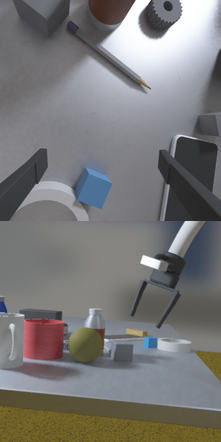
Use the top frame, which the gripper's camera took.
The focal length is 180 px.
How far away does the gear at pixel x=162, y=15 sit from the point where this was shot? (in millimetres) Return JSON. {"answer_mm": 234}
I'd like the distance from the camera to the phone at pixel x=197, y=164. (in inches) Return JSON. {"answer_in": 9.7}
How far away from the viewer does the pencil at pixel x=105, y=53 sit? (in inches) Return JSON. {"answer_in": 8.7}
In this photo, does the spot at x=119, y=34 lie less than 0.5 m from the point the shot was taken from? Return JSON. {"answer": true}
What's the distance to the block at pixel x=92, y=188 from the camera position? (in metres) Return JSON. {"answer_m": 0.187}
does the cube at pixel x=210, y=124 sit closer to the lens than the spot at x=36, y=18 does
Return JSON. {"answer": false}
